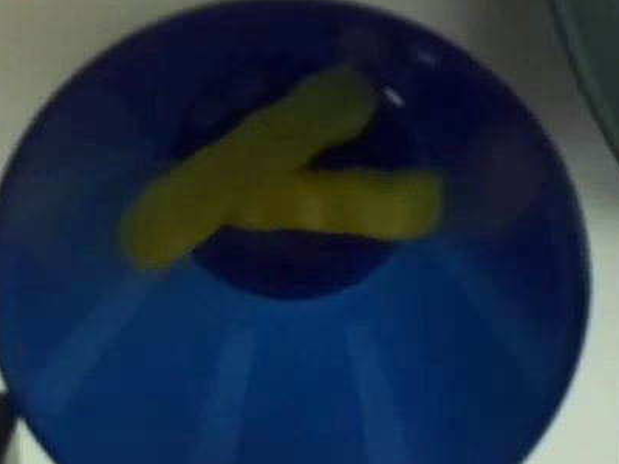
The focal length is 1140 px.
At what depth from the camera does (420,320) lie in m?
0.165

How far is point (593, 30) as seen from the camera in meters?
0.196

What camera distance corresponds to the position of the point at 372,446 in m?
0.166

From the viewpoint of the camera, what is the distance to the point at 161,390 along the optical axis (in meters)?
0.163

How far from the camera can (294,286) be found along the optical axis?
0.542 feet

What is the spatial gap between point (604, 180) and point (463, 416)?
8.4 centimetres

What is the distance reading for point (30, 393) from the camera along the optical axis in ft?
0.504

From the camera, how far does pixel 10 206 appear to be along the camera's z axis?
0.151 m

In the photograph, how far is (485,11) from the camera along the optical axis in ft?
0.730

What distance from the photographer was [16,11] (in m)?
0.219

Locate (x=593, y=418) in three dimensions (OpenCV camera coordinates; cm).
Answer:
(5.7, 3.9, 24.7)

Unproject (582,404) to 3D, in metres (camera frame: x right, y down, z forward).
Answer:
(0.055, 0.036, 0.246)

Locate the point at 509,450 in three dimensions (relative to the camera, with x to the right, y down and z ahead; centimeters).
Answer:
(2.7, 3.0, 16.0)
